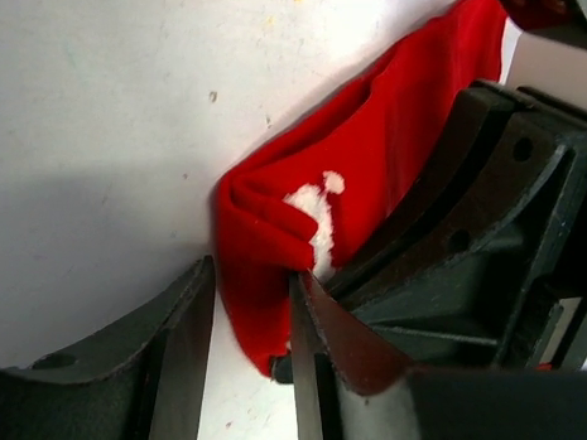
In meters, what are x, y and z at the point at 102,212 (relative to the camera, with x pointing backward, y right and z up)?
(-0.117, -0.046, 0.002)

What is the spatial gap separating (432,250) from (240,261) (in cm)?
6.2

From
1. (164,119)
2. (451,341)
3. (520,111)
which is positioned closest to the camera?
(164,119)

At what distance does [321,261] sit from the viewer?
0.590ft

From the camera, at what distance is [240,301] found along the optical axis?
0.160m

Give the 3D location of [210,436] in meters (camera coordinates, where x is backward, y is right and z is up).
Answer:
(-0.183, -0.031, -0.081)

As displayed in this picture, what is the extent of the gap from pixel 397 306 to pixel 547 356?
2.06 inches

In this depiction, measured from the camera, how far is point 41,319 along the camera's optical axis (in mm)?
112

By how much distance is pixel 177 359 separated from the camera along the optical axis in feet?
0.294

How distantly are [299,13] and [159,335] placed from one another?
109mm

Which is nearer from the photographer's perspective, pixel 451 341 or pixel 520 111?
pixel 520 111

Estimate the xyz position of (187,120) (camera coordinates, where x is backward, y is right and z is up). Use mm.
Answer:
(-129, -28, 26)

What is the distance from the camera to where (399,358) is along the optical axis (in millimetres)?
80

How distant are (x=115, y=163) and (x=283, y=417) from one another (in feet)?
0.509

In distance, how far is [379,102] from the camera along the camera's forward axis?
179 millimetres

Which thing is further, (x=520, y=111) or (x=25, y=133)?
(x=520, y=111)

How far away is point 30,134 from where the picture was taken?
0.321 ft

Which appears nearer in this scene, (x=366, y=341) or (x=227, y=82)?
(x=366, y=341)

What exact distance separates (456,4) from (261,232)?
0.155 m

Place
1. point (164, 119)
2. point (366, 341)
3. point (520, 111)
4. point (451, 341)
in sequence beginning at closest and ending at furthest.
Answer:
point (366, 341)
point (164, 119)
point (520, 111)
point (451, 341)

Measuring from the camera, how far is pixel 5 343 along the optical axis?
0.107 m

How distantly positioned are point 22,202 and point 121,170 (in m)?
0.024

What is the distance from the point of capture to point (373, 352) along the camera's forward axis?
8.2 cm
